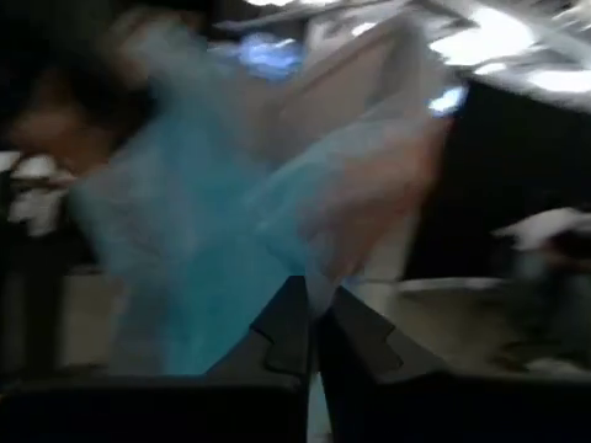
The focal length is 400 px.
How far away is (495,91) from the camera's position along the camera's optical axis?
2680 millimetres

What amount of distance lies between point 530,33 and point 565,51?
0.386m

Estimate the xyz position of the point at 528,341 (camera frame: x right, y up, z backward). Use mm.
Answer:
(1493, -772, -2641)

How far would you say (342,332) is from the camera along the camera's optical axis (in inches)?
2.86

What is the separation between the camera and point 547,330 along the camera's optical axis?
2593 millimetres

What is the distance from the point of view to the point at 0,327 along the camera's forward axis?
78.5 centimetres

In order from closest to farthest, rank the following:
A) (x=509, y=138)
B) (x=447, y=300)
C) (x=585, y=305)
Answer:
1. (x=585, y=305)
2. (x=509, y=138)
3. (x=447, y=300)

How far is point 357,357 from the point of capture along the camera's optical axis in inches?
2.52

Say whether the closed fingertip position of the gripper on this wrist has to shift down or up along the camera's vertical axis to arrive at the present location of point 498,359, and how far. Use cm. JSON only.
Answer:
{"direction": "down", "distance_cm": 85.1}

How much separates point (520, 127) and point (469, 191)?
514 mm

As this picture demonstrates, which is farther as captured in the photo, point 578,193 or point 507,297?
point 507,297

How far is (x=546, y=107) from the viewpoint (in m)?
2.600

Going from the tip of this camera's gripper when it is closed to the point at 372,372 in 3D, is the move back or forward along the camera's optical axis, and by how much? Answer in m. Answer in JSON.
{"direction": "back", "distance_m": 0.050}

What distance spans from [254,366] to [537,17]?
209.11 inches

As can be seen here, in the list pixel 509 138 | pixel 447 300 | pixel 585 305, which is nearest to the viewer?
pixel 585 305

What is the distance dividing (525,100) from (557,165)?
1.514 ft

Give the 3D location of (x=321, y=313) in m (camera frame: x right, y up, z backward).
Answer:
(0.005, -0.020, -0.085)

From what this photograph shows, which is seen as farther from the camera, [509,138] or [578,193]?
[509,138]

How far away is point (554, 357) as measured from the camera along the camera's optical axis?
7.729 feet

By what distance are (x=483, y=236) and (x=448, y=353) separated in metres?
1.010

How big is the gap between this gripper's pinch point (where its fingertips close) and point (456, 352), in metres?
2.760

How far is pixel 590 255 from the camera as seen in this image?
2.237 metres

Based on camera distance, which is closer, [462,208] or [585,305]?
[585,305]

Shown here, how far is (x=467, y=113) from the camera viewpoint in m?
2.744

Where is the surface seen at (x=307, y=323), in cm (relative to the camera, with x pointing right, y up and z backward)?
(0.2, -1.9, -7.6)

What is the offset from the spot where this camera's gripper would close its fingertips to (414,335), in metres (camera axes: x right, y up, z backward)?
(0.763, -0.721, -2.527)

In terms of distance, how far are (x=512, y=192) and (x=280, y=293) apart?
3.110m
